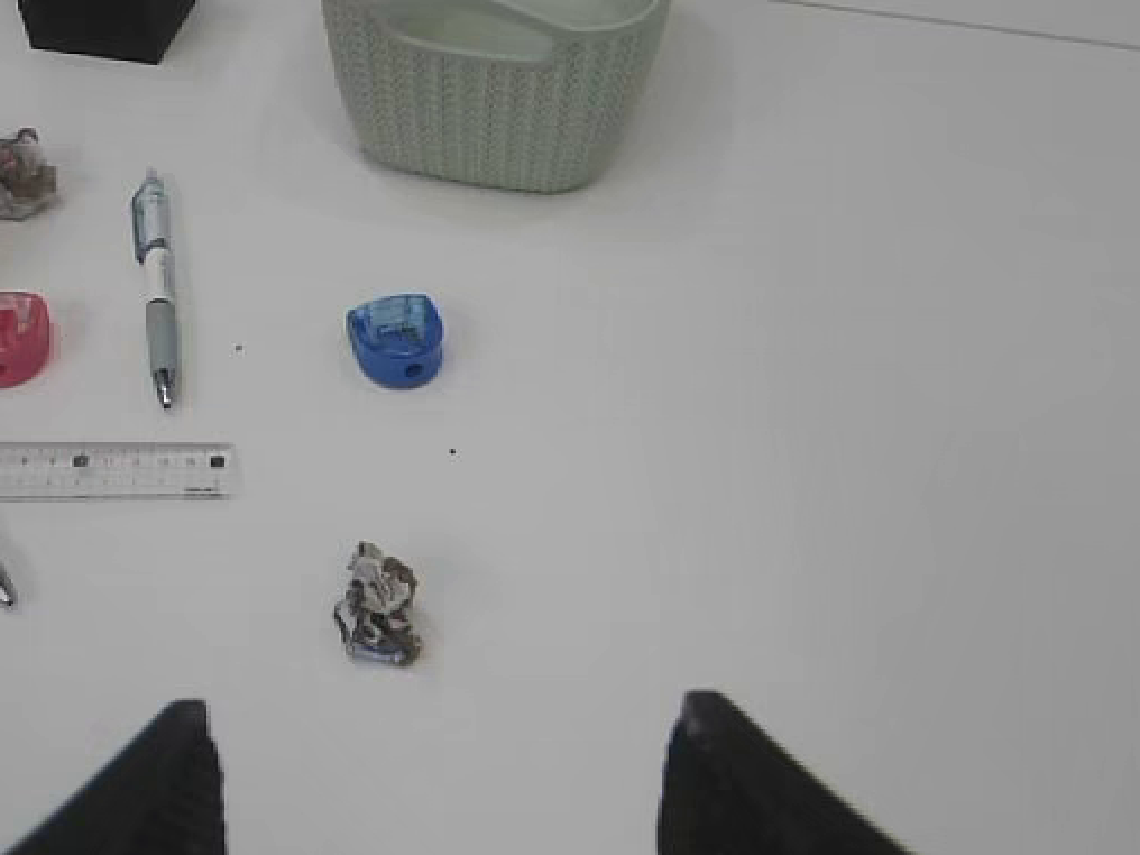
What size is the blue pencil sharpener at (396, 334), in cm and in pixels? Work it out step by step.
Real size ≈ 3.9 cm
Opposite edges: (385, 299), (414, 386)
Apparent size = √((414 − 385)² + (386 − 299)²) = 92 px
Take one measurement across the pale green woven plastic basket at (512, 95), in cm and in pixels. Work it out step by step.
Real size ≈ 13.4 cm
Opposite edges: (342, 96), (638, 96)
Apparent size = 638 − 342 = 296 px
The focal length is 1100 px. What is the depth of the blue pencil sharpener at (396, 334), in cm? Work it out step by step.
Depth = focal length × real size ÷ apparent size = 1100 × 3.9 ÷ 92 = 46.6 cm
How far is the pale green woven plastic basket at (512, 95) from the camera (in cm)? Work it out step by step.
Depth = focal length × real size ÷ apparent size = 1100 × 13.4 ÷ 296 = 49.8 cm
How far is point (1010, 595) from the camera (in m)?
0.40
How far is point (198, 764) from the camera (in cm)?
10.2
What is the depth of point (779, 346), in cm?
47.2
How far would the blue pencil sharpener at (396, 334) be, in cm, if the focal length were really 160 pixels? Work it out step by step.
Depth = focal length × real size ÷ apparent size = 160 × 3.9 ÷ 92 = 6.8 cm
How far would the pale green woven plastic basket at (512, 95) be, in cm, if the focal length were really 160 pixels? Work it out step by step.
Depth = focal length × real size ÷ apparent size = 160 × 13.4 ÷ 296 = 7.2 cm
